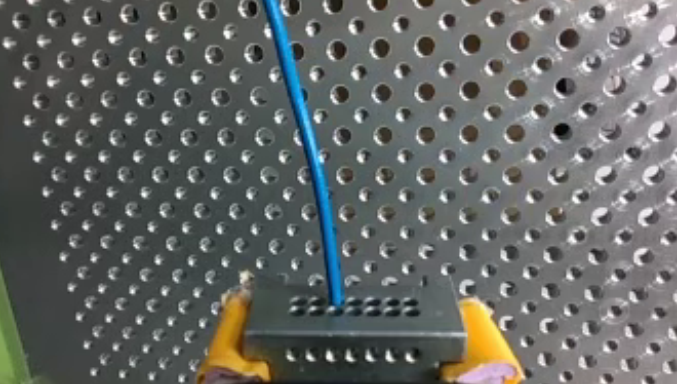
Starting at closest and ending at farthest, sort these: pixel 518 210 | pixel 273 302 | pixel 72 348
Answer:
pixel 273 302
pixel 518 210
pixel 72 348

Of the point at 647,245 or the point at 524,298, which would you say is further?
the point at 524,298

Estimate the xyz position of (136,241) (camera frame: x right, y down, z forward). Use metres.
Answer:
(-0.113, 0.028, 0.348)

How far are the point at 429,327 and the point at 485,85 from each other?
0.617 feet

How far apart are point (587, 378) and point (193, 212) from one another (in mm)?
225

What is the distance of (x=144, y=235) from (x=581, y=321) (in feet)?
0.775

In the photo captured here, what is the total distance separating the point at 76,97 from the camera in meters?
0.328

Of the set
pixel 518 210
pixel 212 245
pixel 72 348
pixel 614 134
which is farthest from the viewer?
pixel 72 348

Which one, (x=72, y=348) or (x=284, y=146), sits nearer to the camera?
(x=284, y=146)

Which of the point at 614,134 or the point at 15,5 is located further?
the point at 15,5

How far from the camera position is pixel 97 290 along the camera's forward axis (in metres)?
0.365

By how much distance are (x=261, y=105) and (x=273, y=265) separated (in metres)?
0.087

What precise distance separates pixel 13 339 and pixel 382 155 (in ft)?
0.891

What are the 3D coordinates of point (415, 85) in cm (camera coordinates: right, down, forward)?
(3.5, -4.9, 28.4)

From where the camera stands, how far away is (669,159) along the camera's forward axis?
10.69 inches

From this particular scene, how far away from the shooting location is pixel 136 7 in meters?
0.301

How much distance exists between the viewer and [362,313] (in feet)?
0.383

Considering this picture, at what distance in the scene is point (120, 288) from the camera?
0.361 m

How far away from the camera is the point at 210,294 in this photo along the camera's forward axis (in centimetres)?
34.9

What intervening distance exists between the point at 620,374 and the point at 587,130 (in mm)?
131

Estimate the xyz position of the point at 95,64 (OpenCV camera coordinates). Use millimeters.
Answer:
(-122, -63, 316)

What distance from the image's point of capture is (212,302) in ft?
1.151

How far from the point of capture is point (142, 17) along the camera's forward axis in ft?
0.990
